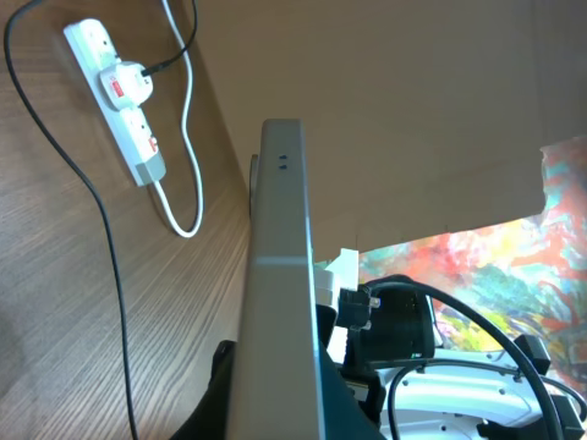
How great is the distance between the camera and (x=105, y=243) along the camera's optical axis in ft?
1.413

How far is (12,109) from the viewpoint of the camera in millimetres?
348

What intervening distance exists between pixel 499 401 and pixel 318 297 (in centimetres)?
26.7

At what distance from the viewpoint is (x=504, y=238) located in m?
2.382

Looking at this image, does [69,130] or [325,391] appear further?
[69,130]

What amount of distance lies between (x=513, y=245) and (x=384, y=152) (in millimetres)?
1887

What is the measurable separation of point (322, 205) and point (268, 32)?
0.398 m

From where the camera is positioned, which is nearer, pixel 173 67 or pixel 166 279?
pixel 166 279

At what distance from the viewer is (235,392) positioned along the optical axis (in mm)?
62

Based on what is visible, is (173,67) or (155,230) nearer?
(155,230)

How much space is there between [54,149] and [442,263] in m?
2.410

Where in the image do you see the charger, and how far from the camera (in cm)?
(126, 86), 44.5 cm

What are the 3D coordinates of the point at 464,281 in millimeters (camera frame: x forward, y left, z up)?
(2489, -1054, -383)

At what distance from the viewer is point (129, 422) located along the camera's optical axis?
407mm

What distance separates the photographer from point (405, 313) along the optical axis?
290 millimetres

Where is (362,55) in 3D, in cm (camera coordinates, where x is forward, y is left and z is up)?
(80.3, -13.9, 33.1)

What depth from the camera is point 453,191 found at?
906 mm

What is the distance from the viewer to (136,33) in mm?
594
